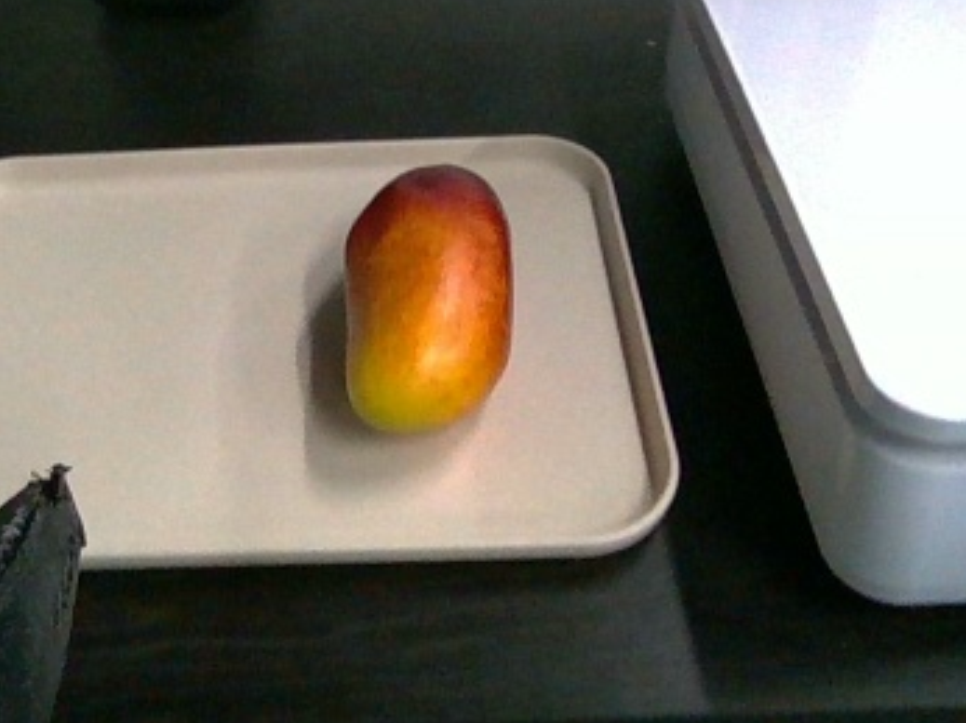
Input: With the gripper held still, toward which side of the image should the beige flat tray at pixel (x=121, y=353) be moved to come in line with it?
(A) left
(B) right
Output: B
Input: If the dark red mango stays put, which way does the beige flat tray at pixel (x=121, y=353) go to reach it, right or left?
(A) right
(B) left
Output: A
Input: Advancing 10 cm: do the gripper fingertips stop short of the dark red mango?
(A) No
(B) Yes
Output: B
